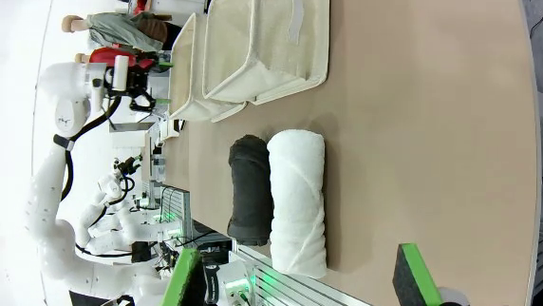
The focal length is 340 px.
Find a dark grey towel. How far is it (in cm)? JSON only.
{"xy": [249, 191], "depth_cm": 62.9}
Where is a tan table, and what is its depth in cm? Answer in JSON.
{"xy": [427, 124], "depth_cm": 36.0}
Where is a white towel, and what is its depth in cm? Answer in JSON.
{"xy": [299, 204], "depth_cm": 47.6}
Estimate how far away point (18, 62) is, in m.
3.448
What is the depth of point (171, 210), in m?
2.502
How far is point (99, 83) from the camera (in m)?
0.670
